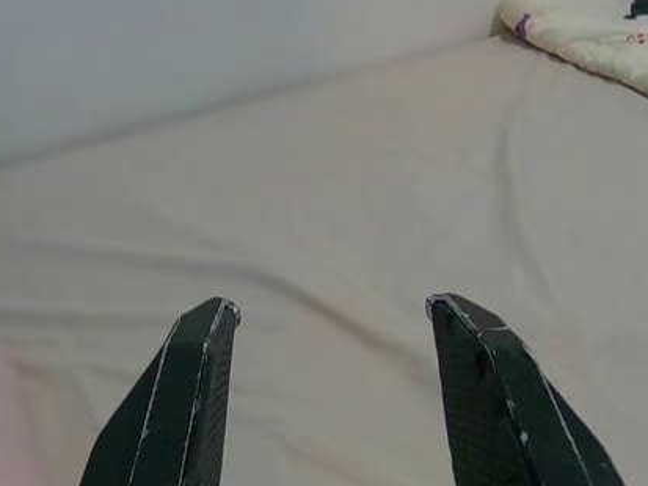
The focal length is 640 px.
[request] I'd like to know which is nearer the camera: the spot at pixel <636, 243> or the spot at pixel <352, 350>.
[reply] The spot at pixel <352, 350>.
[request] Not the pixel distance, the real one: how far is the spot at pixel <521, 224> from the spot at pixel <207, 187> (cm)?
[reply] 37.2 centimeters.
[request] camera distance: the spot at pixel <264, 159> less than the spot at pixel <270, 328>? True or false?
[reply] False.
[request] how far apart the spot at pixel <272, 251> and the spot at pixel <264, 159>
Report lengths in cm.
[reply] 18.4 centimeters.
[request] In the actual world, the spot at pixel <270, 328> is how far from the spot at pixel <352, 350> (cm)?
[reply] 8.0 centimeters.
